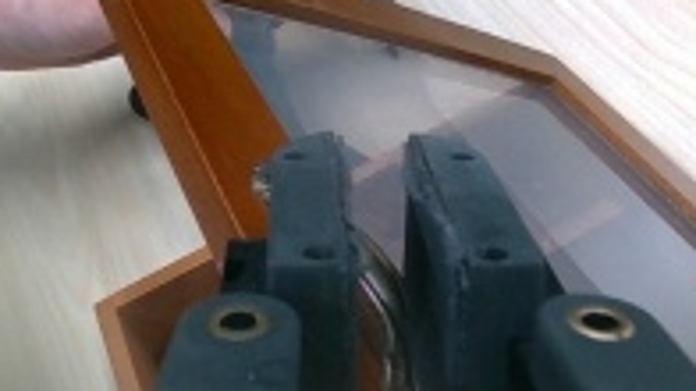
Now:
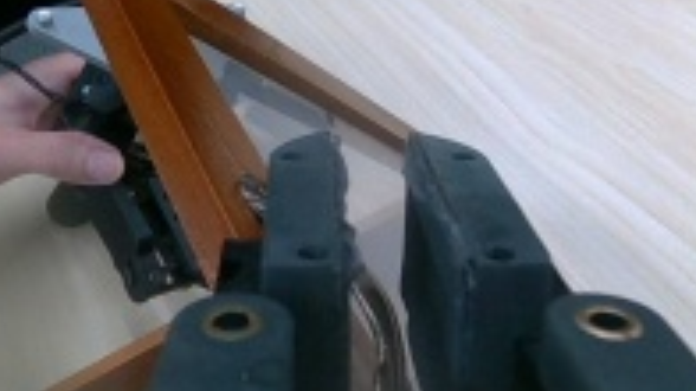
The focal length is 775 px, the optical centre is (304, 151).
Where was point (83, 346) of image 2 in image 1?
[163, 233]
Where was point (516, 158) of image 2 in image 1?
[625, 69]
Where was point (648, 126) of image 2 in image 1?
out of view
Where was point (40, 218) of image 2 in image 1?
[121, 110]
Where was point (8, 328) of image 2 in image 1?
[86, 214]
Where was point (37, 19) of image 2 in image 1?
out of view
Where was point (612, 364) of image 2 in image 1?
on the gripper
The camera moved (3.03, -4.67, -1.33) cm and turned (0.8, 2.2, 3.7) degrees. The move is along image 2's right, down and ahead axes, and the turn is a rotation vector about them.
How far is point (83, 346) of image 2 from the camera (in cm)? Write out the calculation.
Same point in image 1: (163, 233)
Lens distortion: small
Corrected for the turn = (163, 233) rotated by (-0.8, -2.2, -3.7) degrees = (138, 255)
Shift in y = 255 - 346 = -91 px
Pixels from centre = 255 - 151 = 104 px
Depth = (focal length * move down - pixels from centre * move ahead) / shift = (775 * (-4.67) - 104 * (-1.33)) / (-91) = (-3619.25 - (-138.32)) / (-91) = -3480.93 / (-91) = 38.3 cm
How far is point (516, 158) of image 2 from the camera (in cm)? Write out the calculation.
Same point in image 1: (625, 69)
Lens distortion: small
Corrected for the turn = (625, 69) rotated by (-0.8, -2.2, -3.7) degrees = (585, 62)
Shift in y = 62 - 158 = -96 px
Pixels from centre = 62 - 151 = -89 px
Depth = (focal length * move down - pixels from centre * move ahead) / shift = (775 * (-4.67) - (-89) * (-1.33)) / (-96) = (-3619.25 - 118.37) / (-96) = -3737.62 / (-96) = 38.9 cm
